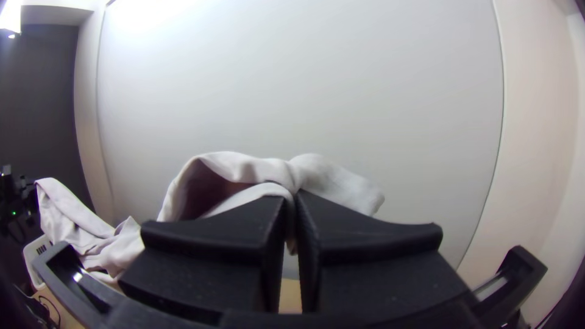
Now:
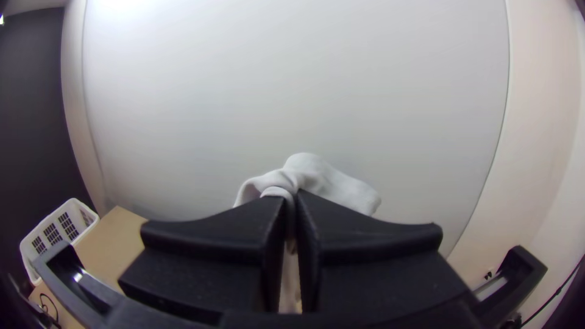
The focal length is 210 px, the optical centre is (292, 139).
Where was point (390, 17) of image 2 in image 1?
[388, 54]
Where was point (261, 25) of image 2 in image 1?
[271, 65]
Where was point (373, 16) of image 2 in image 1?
[373, 54]
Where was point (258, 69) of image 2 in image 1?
[269, 106]
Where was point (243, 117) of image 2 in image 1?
[255, 149]
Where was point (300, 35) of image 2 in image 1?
[307, 74]
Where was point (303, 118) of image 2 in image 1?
[310, 151]
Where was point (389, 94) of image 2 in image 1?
[388, 126]
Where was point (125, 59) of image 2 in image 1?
[141, 87]
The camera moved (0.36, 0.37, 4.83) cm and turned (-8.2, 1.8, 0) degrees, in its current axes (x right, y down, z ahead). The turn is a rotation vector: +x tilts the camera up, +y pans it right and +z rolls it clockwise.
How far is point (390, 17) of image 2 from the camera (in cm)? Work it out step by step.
In image 1: (388, 54)
Lens distortion: too large to triangulate
Estimated depth ≈ 41.2 cm
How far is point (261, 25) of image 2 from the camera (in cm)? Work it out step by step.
In image 1: (271, 65)
Lens distortion: too large to triangulate
Estimated depth ≈ 47.6 cm
